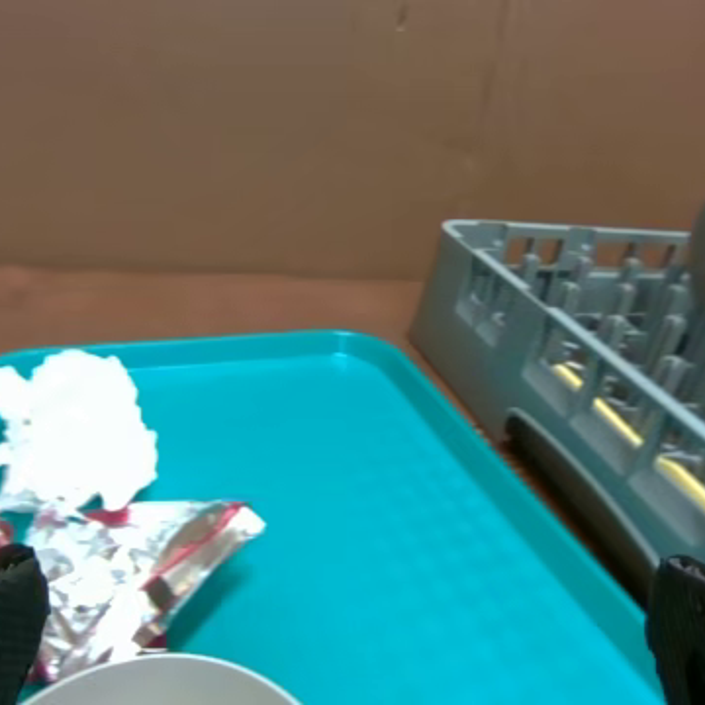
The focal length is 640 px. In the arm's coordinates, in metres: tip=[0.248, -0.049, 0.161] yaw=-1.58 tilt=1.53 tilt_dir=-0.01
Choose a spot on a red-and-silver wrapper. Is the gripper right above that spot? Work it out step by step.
Red-and-silver wrapper: pixel (126, 559)
Going straight down, the gripper lands: below the picture
Error right in the picture ≈ -0.070 m
Error up in the picture ≈ 0.123 m
Picture right, in the arm's axes = (cos(yaw), sin(yaw)) = (cos(-1.58), sin(-1.58)) = (-0.009, -1.000)
Picture up, in the arm's axes = (-sin(yaw), cos(yaw)) = (1.000, -0.009)
Move = error right * picture right + error up * picture up = -0.070 * (-0.009, -1.000) + 0.123 * (1.000, -0.009) = (0.124, 0.069) m
Target = tip + move = (0.248, -0.049) + (0.124, 0.069) = (0.372, 0.020) m
Distance to move = sqrt(0.124^2 + 0.069^2) = 0.142 m
Lined up (within 0.02 m)? 0.142 >= 0.02, so no
